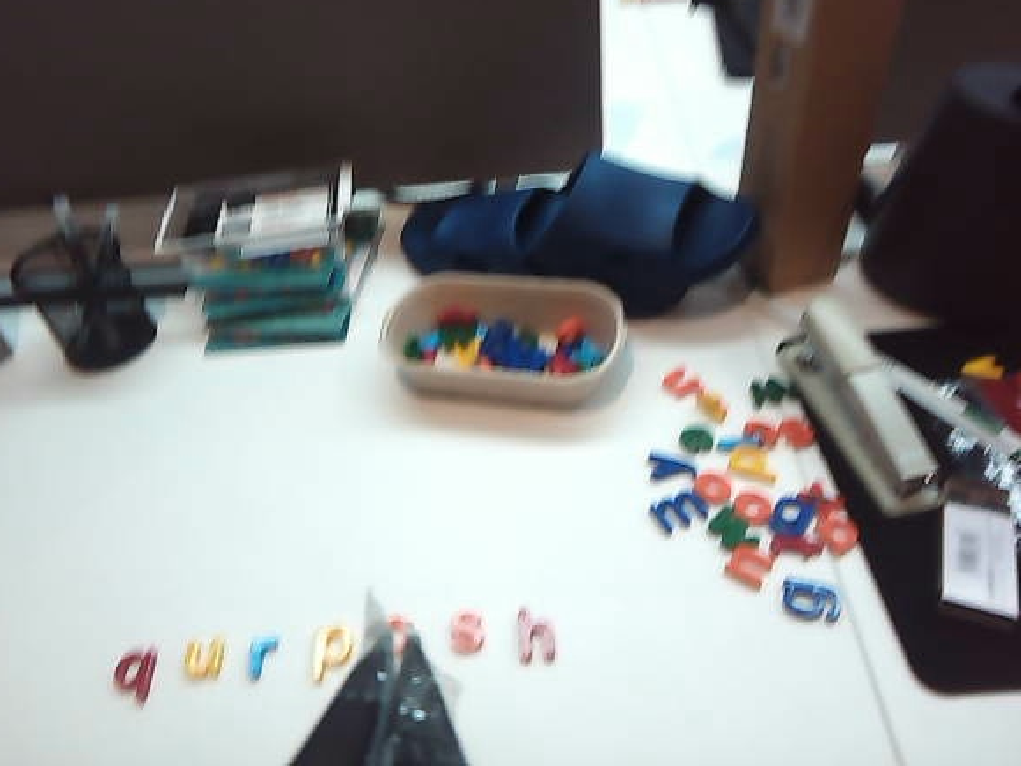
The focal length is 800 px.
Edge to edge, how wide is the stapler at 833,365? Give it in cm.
5.3 cm.

